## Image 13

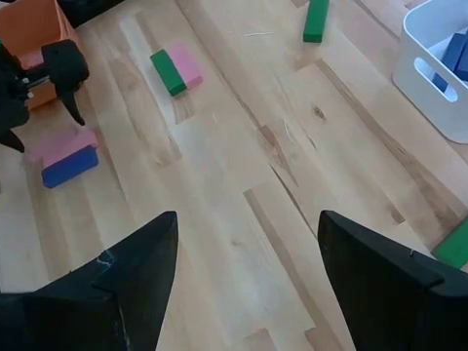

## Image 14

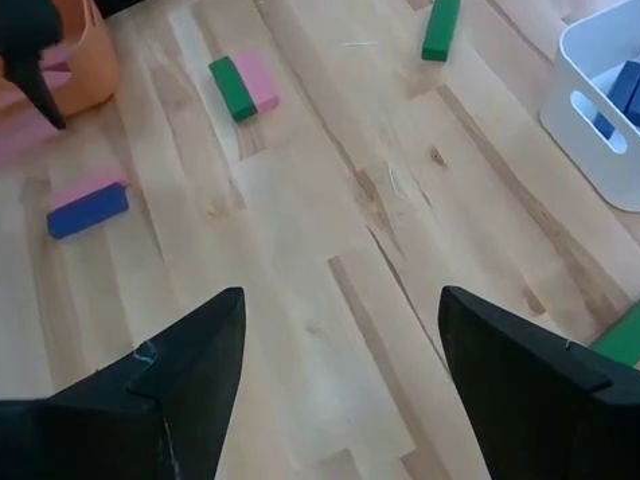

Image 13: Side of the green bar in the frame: right.
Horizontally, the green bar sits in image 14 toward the right.
